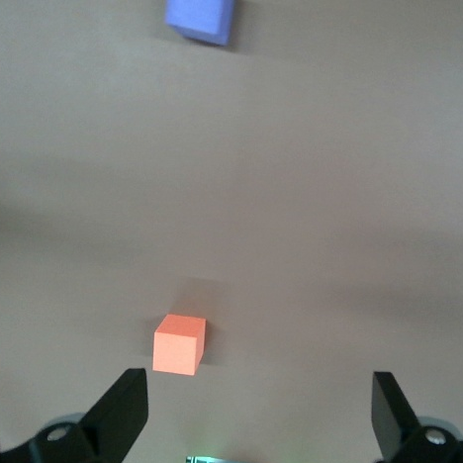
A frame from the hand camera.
Toward the blue block at column 203, row 20, the orange block at column 179, row 336 must move in the image in this vertical direction: up.
Increasing the gripper's distance from the blue block at column 203, row 20 requires a lateral move to the right.
With respect to the orange block at column 179, row 336, the fingertips show up on the right side of the frame.
